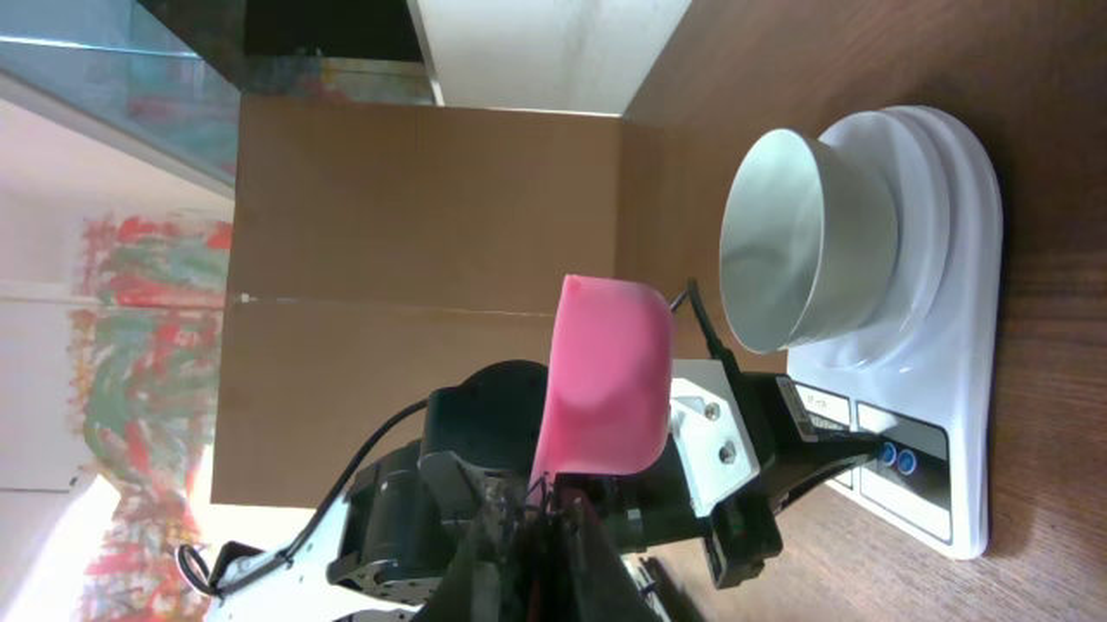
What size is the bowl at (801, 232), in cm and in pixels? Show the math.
Physical size ≈ 9.8 cm
Opposite edges: (808, 139), (808, 342)
Size in pixels = 342 − 139 = 203 px
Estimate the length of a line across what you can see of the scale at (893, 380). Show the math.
Physical size ≈ 21.5 cm
Opposite edges: (884, 518), (903, 108)
Size in pixels = √((903 − 884)² + (518 − 108)²) = 410 px
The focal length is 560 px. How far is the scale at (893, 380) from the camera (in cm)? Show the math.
Depth = focal length × physical size / size in pixels = 560 × 21.5 / 410 = 29.4 cm
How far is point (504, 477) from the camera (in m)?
0.228
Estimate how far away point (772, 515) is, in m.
0.262
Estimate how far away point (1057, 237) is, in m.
0.228
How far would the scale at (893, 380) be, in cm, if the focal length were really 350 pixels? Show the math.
Depth = focal length × physical size / size in pixels = 350 × 21.5 / 410 = 18.4 cm
